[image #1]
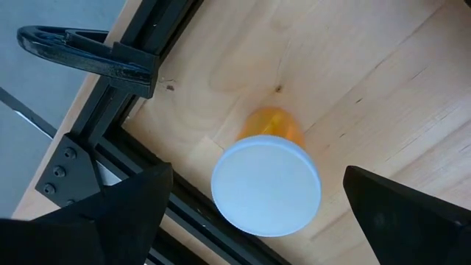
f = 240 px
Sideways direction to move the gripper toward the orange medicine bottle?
right

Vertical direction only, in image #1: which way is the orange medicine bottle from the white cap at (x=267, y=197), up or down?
up

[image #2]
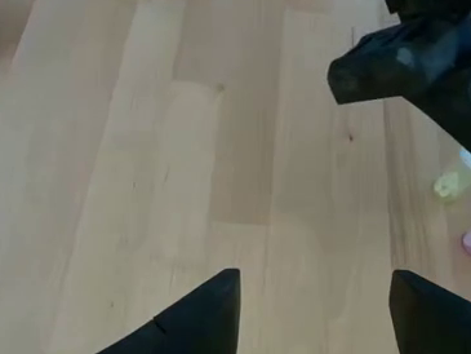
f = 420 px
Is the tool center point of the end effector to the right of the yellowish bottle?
no

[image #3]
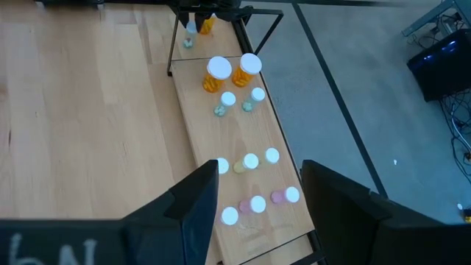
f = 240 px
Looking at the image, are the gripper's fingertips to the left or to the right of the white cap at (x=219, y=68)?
right

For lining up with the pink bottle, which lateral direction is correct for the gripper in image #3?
right

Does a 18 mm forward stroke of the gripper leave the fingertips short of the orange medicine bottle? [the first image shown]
yes

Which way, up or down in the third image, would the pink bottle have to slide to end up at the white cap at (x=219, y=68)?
up

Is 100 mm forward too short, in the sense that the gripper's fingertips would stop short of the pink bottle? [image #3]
yes

